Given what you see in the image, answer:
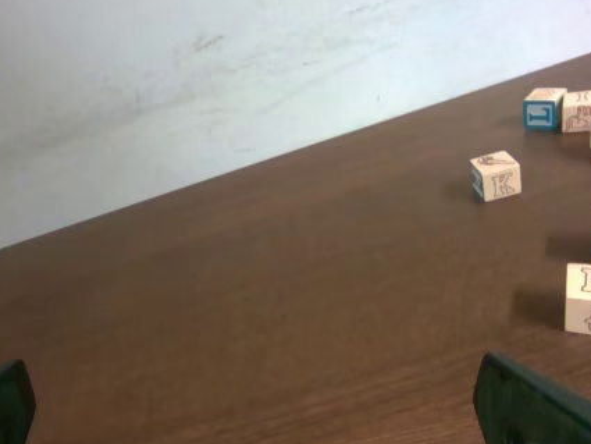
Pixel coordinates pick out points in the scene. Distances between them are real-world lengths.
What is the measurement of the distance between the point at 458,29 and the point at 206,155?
35.5cm

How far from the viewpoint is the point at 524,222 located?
37.4 centimetres

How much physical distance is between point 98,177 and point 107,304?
0.777 ft

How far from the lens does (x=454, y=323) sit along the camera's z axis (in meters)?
0.31

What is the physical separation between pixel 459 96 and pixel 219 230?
0.36 metres

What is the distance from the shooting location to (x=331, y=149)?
0.59 meters

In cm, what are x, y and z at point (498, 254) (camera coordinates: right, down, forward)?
(15.2, 2.4, 35.2)

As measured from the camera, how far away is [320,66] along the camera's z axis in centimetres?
57.0

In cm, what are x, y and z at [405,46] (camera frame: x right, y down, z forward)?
(13.5, -21.8, 57.2)

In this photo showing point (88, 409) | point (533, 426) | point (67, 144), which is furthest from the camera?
point (67, 144)

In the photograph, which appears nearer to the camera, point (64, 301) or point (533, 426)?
point (533, 426)

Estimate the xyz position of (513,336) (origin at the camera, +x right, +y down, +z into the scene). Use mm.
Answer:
(134, 70, 290)

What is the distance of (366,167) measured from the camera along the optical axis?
1.726 feet

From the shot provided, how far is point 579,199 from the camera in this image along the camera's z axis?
378mm

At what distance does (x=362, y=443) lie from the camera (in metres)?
0.26

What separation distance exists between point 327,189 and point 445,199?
0.13 metres

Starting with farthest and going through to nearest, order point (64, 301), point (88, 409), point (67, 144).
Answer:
1. point (67, 144)
2. point (64, 301)
3. point (88, 409)

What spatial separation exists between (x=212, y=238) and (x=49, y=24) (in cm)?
32.2

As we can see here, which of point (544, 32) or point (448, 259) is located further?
point (544, 32)

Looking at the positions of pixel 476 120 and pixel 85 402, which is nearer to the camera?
pixel 85 402

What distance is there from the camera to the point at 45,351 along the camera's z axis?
0.41 metres

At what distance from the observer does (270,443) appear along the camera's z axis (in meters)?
0.27

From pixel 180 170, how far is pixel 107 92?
137mm
